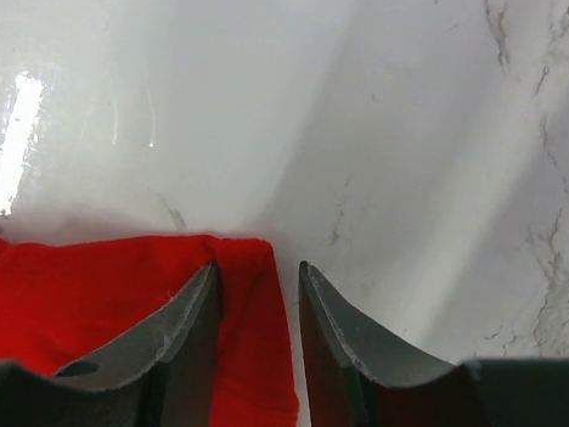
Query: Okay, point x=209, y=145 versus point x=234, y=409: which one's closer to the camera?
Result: Point x=209, y=145 is closer.
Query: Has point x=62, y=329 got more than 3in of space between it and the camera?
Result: yes
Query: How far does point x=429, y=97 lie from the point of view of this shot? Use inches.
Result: It's about 5.7in away.
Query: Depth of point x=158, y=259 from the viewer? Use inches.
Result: The depth is 5.8in.
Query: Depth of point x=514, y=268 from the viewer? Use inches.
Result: It's roughly 6.4in from the lens.
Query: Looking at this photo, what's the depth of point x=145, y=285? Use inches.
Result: Close to 5.8in.
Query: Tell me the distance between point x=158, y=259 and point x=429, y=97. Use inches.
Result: My estimate is 3.8in.
